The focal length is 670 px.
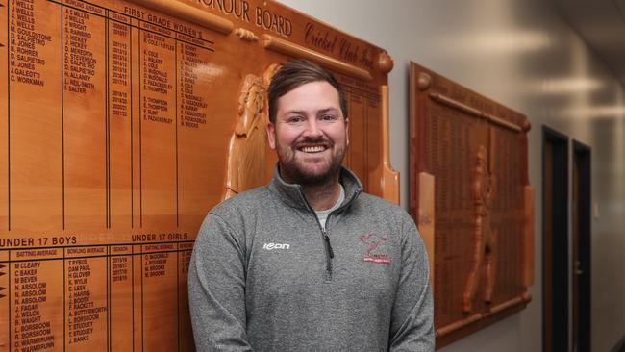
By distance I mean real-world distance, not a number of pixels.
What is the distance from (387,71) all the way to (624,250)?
270 inches

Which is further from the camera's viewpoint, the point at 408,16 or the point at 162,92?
the point at 408,16

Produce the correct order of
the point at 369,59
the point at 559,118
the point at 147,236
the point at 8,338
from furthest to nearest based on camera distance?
1. the point at 559,118
2. the point at 369,59
3. the point at 147,236
4. the point at 8,338

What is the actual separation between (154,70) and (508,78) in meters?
2.93

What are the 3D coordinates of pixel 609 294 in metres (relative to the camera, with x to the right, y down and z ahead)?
(3.13, 1.25, 7.10)

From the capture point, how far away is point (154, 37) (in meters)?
1.46

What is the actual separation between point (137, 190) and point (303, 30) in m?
0.79

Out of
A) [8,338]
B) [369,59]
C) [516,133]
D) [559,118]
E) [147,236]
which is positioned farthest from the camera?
[559,118]

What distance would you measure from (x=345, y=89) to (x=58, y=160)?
1.13 m

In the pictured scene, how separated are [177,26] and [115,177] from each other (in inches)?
15.2

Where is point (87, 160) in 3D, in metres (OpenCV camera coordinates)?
(-0.43, -0.03, 1.30)

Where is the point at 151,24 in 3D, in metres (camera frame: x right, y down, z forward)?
(-0.35, -0.33, 1.45)

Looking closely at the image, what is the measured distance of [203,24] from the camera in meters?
1.58

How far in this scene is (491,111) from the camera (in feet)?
11.4

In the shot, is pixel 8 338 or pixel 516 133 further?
pixel 516 133

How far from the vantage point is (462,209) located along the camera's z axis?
122 inches

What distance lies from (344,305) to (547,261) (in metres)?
4.00

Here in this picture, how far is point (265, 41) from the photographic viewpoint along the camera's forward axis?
5.87 ft

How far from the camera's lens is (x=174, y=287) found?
1.52m

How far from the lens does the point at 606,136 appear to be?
702 cm

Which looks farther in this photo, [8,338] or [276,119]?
[276,119]

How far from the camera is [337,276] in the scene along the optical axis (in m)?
1.50

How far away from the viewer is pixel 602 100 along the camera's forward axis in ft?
22.3
